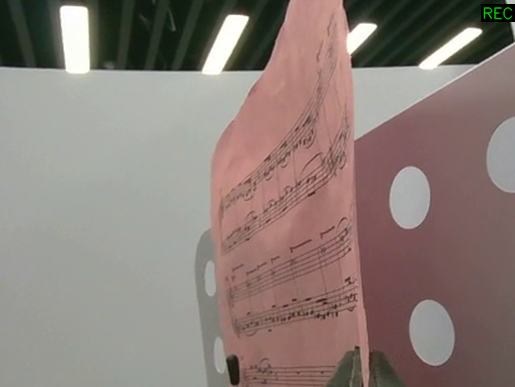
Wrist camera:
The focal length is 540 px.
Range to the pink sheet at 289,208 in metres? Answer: 0.163 metres.
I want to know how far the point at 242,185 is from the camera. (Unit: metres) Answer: 0.197 metres.
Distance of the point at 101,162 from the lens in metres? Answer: 0.620 metres.
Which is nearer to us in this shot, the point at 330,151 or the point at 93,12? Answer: The point at 330,151.
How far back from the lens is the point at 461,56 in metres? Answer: 3.329 metres.
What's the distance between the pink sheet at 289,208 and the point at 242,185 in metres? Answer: 0.038 metres.
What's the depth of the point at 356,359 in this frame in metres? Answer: 0.127 metres.
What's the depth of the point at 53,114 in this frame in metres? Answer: 0.623 metres.
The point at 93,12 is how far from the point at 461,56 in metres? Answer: 2.124 metres.
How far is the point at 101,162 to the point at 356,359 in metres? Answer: 0.530 metres.
